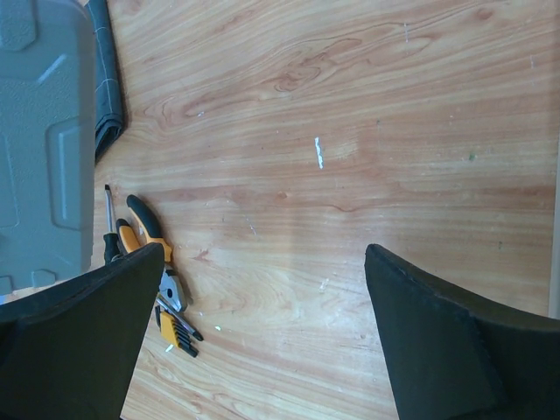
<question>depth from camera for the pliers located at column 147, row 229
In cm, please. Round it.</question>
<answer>37 cm</answer>
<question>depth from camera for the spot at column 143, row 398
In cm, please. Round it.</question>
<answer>38 cm</answer>
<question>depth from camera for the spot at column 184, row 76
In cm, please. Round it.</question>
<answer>38 cm</answer>
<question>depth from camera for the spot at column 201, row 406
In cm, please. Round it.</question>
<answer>32 cm</answer>
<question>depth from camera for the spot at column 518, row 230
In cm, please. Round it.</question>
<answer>19 cm</answer>
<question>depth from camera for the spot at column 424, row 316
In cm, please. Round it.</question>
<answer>9 cm</answer>
